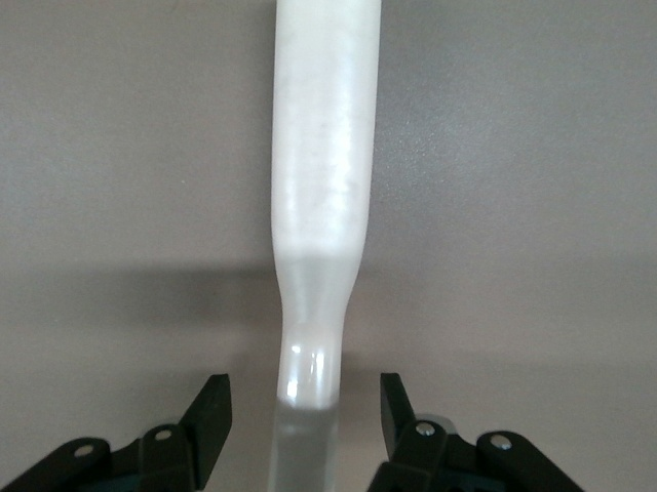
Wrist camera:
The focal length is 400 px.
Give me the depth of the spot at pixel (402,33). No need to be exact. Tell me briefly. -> About 19 centimetres from the camera.
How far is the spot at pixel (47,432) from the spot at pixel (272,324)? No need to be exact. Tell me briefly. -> approx 13 centimetres
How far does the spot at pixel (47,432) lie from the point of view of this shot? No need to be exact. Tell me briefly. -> Roughly 21 centimetres from the viewpoint.
